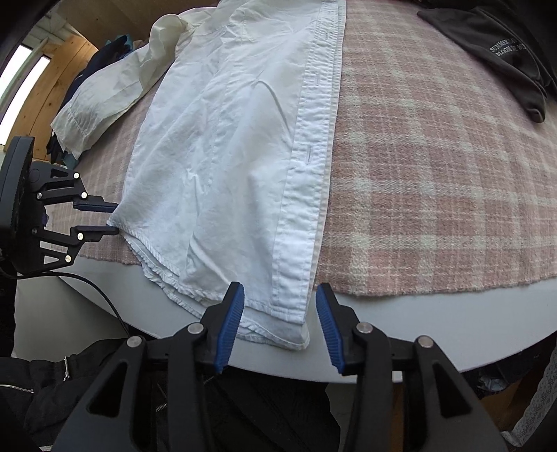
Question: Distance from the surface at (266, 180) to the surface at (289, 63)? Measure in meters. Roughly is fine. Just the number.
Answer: 0.11

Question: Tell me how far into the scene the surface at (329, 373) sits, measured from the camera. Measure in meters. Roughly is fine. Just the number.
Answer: 0.13

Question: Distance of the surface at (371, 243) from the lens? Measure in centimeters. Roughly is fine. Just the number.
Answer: 14

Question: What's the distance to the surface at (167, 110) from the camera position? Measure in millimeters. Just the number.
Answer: 196

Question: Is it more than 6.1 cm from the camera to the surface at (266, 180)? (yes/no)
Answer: yes

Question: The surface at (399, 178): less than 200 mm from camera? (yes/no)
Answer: yes

